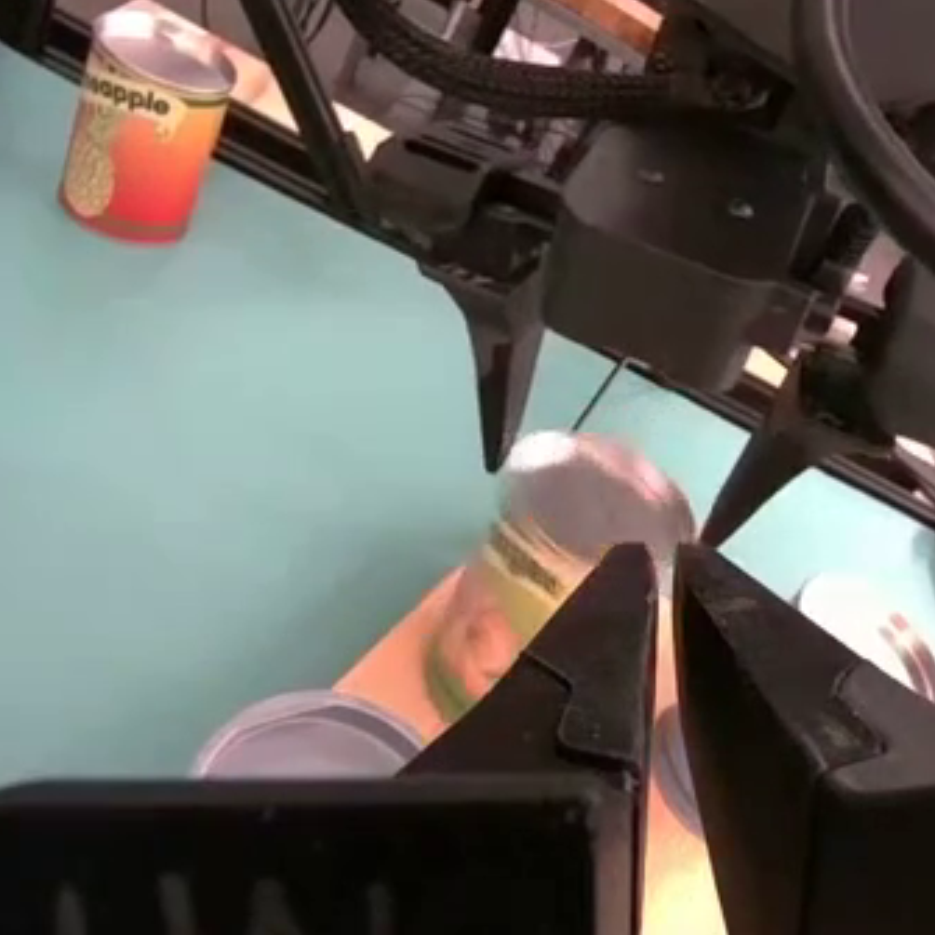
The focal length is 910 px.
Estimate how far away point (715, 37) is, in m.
0.19
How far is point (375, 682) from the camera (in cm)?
32.8
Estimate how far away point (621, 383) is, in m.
0.63
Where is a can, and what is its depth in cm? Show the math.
Location: (157, 82)
Endpoints: (120, 238), (172, 21)
Size in pixels = √((172 − 120)² + (238 − 21)²) = 223 px
Real size ≈ 11.5 cm
Depth = focal length × real size / size in pixels = 910 × 11.5 / 223 = 46.9 cm
